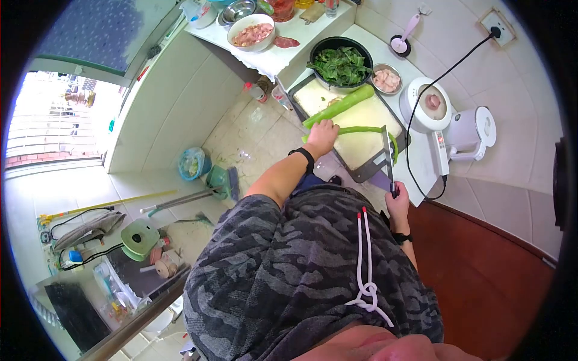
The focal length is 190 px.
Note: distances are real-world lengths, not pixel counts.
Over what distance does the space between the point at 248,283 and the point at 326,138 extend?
18.14 inches

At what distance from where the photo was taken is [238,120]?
1.397 metres

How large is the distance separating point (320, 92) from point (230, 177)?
0.983 meters

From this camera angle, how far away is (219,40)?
515 mm

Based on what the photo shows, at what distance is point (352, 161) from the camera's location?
0.616 meters

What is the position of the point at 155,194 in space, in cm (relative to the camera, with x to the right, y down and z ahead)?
(-76.8, 6.5, 89.1)

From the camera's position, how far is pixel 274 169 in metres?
0.395

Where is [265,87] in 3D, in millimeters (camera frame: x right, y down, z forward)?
(-156, -757, 1304)

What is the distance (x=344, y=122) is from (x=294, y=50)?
0.296 meters

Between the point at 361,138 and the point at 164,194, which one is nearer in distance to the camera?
the point at 361,138

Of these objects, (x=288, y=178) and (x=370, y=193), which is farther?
(x=370, y=193)

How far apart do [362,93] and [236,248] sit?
603 millimetres

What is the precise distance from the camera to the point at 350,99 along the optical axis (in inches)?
21.78

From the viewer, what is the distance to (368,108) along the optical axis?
0.578 meters

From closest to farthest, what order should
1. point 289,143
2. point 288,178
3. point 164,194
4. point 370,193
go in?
1. point 288,178
2. point 164,194
3. point 370,193
4. point 289,143

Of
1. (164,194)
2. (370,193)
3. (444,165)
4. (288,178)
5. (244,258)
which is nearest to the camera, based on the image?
(244,258)

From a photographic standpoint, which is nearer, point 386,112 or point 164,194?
point 386,112

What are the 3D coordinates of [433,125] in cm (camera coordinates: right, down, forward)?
(50.0, -19.7, 45.0)

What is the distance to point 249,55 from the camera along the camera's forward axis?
518mm

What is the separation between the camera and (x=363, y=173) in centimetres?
60.8

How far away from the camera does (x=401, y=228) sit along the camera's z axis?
45.1 centimetres

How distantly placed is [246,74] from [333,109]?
964 millimetres

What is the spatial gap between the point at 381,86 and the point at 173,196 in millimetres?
1304
